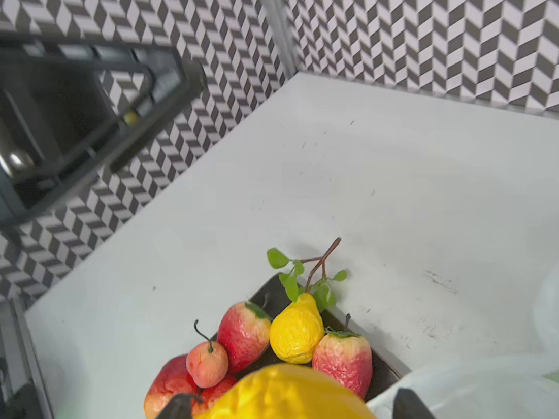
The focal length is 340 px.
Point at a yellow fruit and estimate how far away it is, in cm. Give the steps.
Location: (294, 331)
Endpoints: (275, 354), (319, 315)
Size in pixels = sqrt((319 - 275)^2 + (354 - 315)^2) = 59 px
Real size: about 5.6 cm
Depth = focal length * real size / size in pixels = 340 * 5.6 / 59 = 32.3 cm
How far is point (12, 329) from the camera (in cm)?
53.9
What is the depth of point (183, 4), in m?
0.668
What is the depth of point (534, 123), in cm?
44.3
